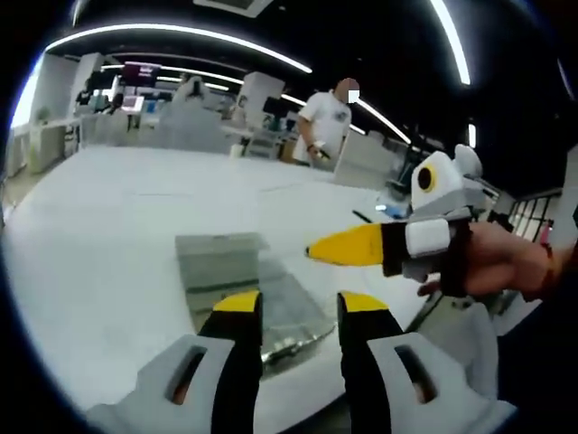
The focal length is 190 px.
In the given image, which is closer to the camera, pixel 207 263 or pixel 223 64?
pixel 207 263

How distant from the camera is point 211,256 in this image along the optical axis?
29.6 centimetres

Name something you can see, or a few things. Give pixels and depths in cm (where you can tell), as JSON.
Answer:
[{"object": "white table", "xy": [108, 235]}, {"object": "clear plastic fixture box", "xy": [236, 276]}, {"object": "white shirt", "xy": [324, 117], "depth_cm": 147.7}]

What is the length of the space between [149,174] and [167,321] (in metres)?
0.573

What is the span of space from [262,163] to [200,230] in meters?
0.842

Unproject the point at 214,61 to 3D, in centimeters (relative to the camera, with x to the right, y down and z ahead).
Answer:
(-218.2, -392.1, 357.9)

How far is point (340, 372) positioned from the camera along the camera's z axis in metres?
0.185

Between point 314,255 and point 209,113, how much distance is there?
1276 mm

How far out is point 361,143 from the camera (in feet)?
3.963

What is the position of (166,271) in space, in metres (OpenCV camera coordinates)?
(-0.213, 0.099, 0.249)

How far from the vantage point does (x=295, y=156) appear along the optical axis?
1648 mm

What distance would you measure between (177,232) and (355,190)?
1.160m

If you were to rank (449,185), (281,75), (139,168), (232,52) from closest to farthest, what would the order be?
(449,185) → (139,168) → (232,52) → (281,75)

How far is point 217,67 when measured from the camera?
12.130ft

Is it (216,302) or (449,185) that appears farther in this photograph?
(216,302)

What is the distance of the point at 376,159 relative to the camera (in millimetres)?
1392

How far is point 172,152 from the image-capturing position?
83.3 centimetres

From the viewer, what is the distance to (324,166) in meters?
1.653
